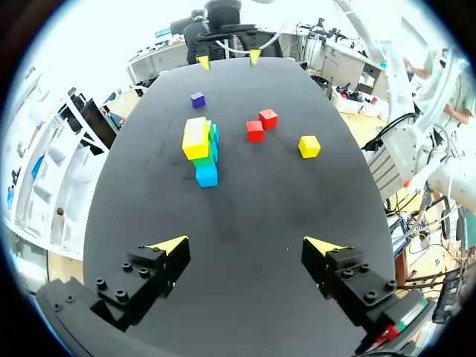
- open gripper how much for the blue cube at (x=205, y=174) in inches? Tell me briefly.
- Approximately 1.4 inches.
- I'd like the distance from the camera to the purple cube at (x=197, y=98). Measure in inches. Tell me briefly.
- It's 14.1 inches away.
